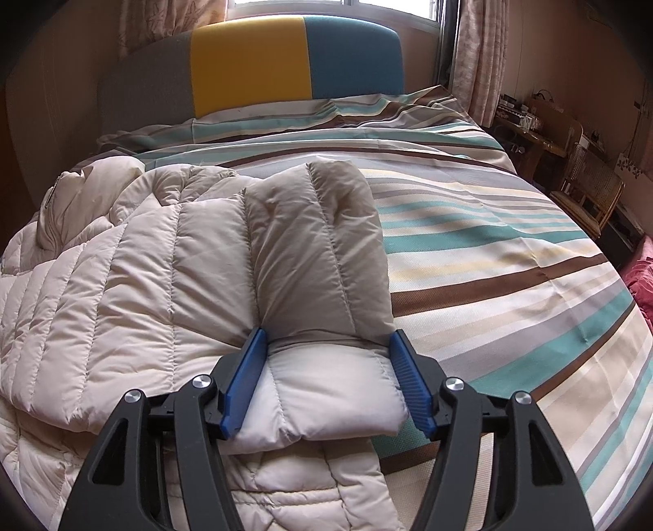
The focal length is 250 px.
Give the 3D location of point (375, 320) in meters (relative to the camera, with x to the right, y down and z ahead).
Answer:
(0.021, 0.019, 0.105)

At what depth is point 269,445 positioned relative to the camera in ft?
0.24

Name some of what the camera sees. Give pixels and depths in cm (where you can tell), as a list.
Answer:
- bed (489, 254): 17.1 cm
- jacket (143, 266): 10.5 cm
- wooden chair (588, 192)
- folded sleeve (318, 254): 11.0 cm

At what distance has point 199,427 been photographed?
0.173ft

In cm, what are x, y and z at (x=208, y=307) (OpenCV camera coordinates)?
(-5.3, 1.5, 10.3)

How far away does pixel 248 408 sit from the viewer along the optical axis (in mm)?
80

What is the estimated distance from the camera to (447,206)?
7.81 inches

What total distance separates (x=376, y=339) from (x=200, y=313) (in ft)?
0.26

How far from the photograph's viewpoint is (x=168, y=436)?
0.06 m

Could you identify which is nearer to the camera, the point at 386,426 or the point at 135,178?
the point at 386,426

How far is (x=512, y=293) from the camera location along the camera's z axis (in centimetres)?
14.6

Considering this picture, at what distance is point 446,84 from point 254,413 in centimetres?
141.4

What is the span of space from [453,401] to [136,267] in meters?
0.15

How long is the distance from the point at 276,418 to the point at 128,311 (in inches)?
3.34

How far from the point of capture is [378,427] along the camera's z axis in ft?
0.25

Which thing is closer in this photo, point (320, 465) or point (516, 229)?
point (320, 465)

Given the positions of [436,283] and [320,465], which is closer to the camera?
[320,465]

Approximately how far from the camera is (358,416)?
0.250 feet
